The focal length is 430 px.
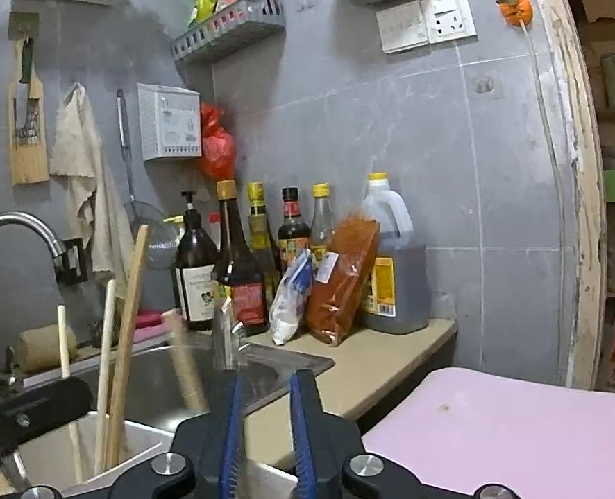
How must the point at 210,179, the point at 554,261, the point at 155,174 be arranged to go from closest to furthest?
the point at 554,261 → the point at 155,174 → the point at 210,179

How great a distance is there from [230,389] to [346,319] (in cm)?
55.0

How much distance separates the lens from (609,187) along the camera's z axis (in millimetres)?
1350

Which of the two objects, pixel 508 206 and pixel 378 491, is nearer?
pixel 378 491

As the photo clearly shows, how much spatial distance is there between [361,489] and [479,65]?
2.215ft

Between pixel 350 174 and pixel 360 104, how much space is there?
130 mm

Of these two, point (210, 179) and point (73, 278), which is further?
point (210, 179)

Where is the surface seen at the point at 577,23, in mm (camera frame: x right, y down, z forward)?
(1207, -993, 1398)

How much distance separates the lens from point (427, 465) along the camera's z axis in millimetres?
306

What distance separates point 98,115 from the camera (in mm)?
728

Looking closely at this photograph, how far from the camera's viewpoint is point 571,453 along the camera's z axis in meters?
0.27

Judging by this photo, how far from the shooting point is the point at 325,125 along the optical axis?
30.99 inches

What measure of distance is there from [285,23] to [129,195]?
18.73 inches

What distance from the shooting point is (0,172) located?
1.900 feet

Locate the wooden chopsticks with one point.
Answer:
(123, 351)

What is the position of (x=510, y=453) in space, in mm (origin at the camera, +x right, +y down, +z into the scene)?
(174, 165, 297)

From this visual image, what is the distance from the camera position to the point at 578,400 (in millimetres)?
347

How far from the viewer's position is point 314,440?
84 mm
